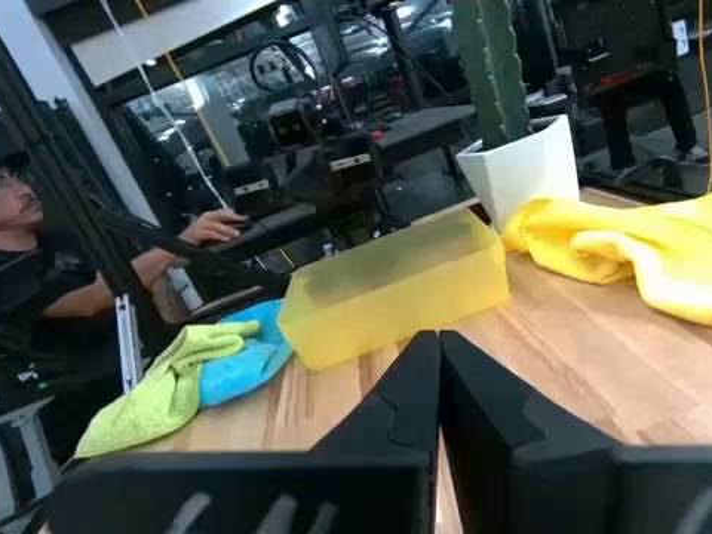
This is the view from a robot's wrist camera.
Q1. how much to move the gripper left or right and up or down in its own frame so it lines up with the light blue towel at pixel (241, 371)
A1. left: 17.4 centimeters, down: 22.3 centimeters

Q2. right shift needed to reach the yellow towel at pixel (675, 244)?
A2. yes

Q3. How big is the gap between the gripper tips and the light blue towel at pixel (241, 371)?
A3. about 44.2 centimeters

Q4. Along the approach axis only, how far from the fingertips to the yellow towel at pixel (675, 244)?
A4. about 32.6 centimeters

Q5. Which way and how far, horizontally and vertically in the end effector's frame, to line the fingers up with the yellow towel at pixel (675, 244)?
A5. right: 24.5 centimeters, down: 7.8 centimeters

